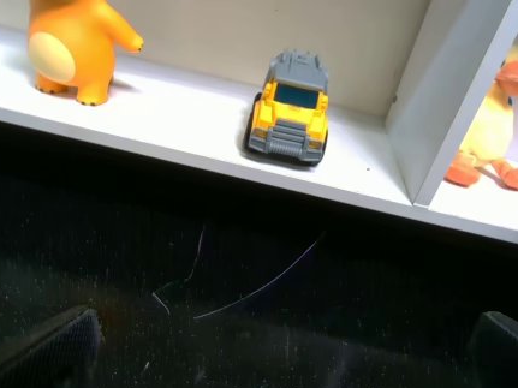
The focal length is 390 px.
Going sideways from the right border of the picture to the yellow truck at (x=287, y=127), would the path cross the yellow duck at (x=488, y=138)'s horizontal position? yes
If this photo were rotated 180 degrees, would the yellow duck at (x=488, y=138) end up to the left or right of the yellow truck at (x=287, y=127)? left
